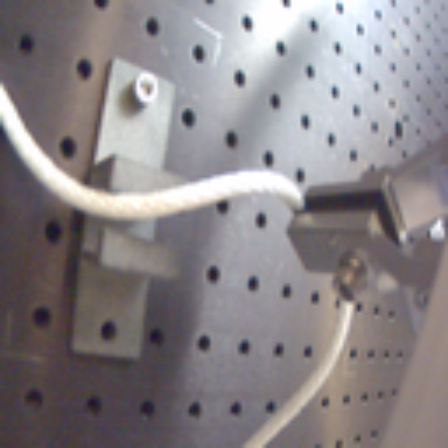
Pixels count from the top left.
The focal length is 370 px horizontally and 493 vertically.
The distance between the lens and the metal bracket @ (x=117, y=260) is 11.5cm.
